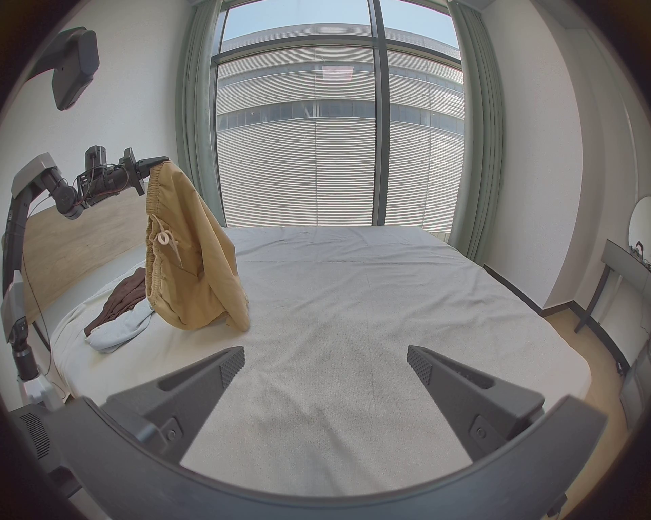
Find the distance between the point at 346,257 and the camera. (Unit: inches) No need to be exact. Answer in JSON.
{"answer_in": 32}
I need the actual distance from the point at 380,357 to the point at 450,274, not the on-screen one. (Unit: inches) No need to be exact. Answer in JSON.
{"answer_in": 21}
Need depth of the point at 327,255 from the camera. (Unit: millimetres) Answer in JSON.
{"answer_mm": 845}
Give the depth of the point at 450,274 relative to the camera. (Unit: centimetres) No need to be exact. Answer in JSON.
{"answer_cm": 65}
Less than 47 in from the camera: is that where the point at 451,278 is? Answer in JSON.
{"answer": true}
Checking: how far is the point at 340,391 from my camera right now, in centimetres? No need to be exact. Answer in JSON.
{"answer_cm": 27}
